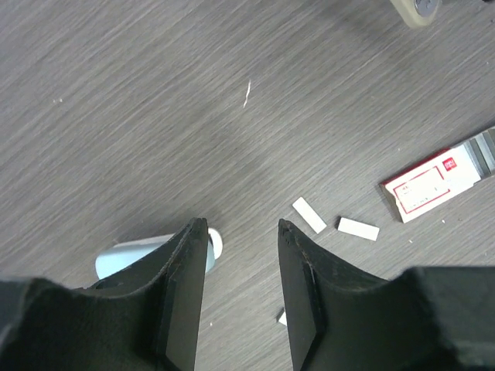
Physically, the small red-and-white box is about 7.8 centimetres in length.
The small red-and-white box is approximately 4.0 centimetres in width.
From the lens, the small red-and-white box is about 26.2 centimetres away.
